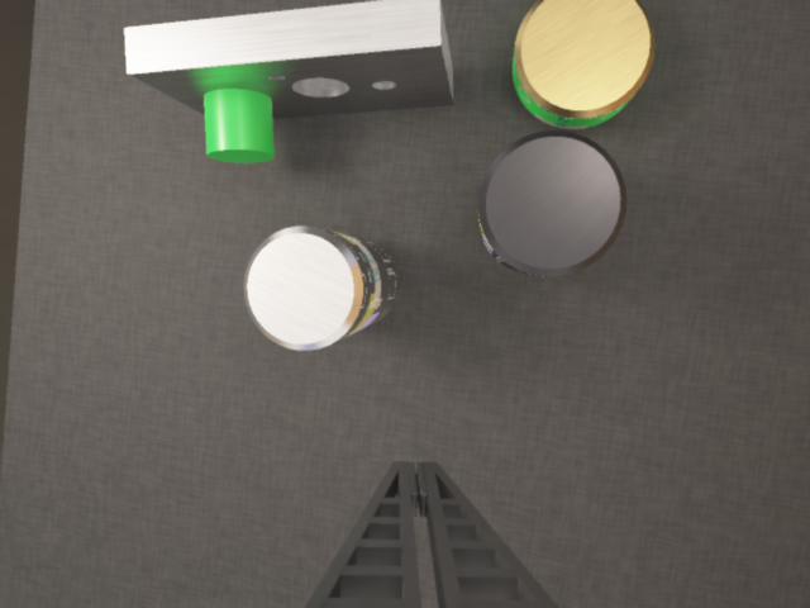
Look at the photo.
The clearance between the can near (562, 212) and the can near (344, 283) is 6.6 cm.
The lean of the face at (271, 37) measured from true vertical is 90 degrees.
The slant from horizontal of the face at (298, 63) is 88 degrees.
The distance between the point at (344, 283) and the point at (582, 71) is 20.3 cm.
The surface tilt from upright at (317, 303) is 90 degrees.
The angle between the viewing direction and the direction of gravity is 9 degrees.
